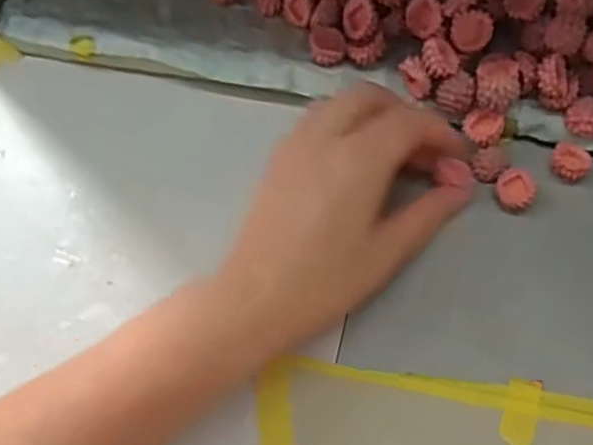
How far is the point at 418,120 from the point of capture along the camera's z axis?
31.7 centimetres

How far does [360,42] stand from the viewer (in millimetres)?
364

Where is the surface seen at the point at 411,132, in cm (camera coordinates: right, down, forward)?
(5.4, -3.9, 30.9)

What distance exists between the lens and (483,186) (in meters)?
0.336

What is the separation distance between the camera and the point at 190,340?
0.818ft

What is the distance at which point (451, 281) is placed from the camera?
322 mm

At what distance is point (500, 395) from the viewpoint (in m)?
0.282

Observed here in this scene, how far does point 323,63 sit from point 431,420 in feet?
0.648

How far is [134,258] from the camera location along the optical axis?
1.123 feet

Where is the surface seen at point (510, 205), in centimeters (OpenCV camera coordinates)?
(10.8, -0.7, 32.9)

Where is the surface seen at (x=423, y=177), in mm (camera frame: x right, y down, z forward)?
(65, -20, 337)

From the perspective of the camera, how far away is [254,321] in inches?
10.27

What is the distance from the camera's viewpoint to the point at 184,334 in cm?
25.1
